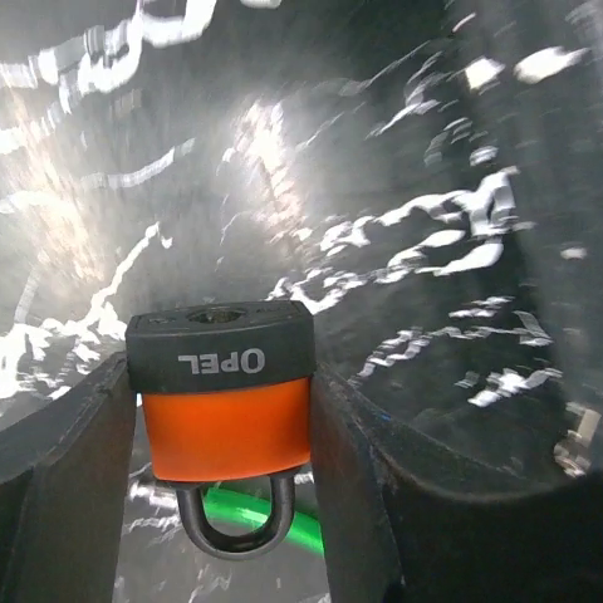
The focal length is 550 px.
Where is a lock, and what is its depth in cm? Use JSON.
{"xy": [222, 361], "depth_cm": 12.5}
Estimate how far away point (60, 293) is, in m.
0.24
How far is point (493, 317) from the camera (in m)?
0.26
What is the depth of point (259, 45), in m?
0.24
